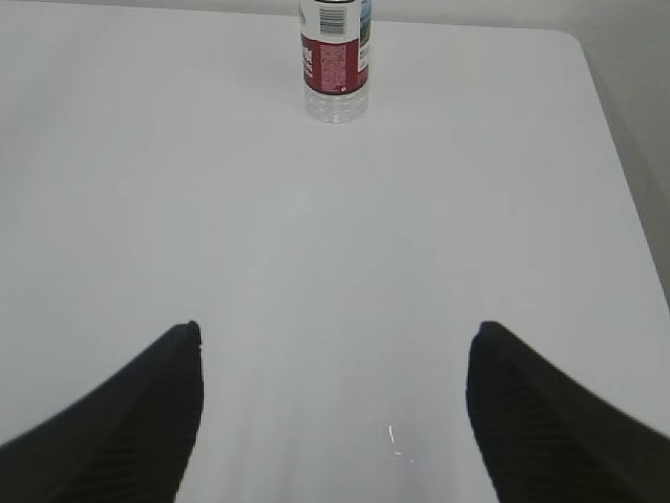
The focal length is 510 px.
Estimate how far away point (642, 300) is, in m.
0.384
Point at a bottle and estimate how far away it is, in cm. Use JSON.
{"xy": [336, 25], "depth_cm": 42.7}
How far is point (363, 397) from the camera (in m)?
0.339
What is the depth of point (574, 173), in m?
0.464
